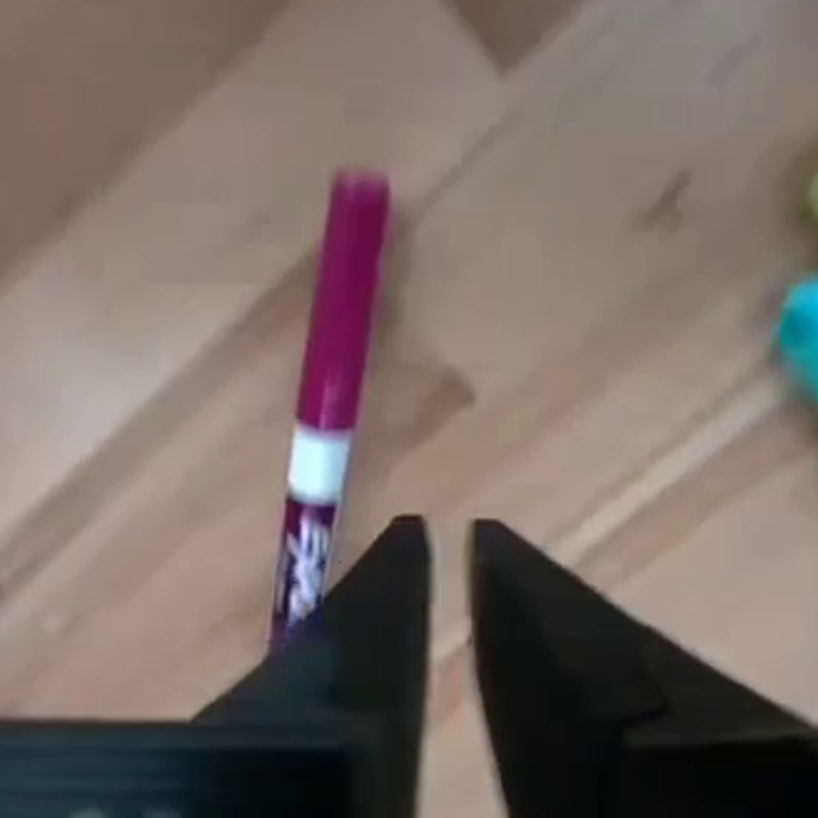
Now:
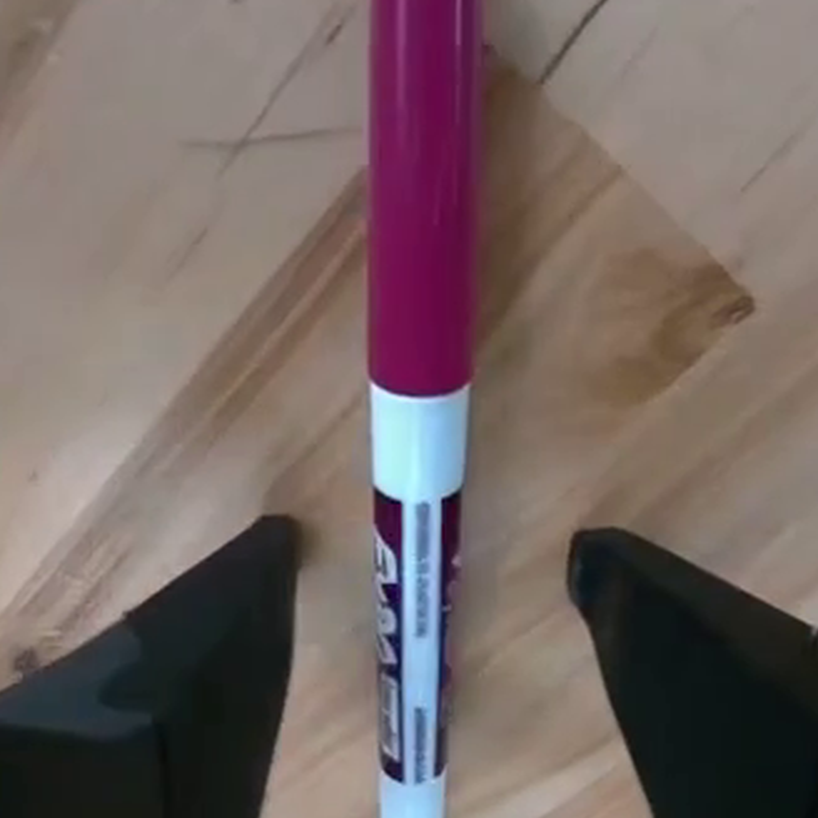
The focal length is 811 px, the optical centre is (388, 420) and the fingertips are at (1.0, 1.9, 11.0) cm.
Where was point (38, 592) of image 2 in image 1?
[1, 550]
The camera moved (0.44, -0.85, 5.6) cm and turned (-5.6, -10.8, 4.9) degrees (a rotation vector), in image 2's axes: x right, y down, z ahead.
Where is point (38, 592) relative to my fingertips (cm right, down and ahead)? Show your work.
Match in image 1: (1, 550)
Lens distortion: small
Without the rotation = (1, 550) rotated by (5.6, 10.8, -4.9) degrees = (186, 487)
Shift in x = 186 − 38 = 148 px
Pixels from centre = 186 − 388 = -202 px
Depth = (focal length × move right − pixels from centre × move ahead) ÷ shift = (811 × 0.44 − (-202) × 5.6) ÷ 148 = (356.84 − (-1131.2)) ÷ 148 = 1488.04 ÷ 148 = 10.1 cm
Right of the camera = (x − centre x) × depth ÷ focal length = (38 − 388) × 10.1 ÷ 811 = -4.4 cm
Down from the camera = (y − centre y) × depth ÷ focal length = (592 − 420) × 10.1 ÷ 811 = 2.1 cm
Offset = (right, down, depth) − fingertips = (-4.4, 2.1, 10.1) − (1.0, 1.9, 11.0) = (-5.4, 0.2, -0.9) cm
If I closed now, would that point be between the fingertips? no
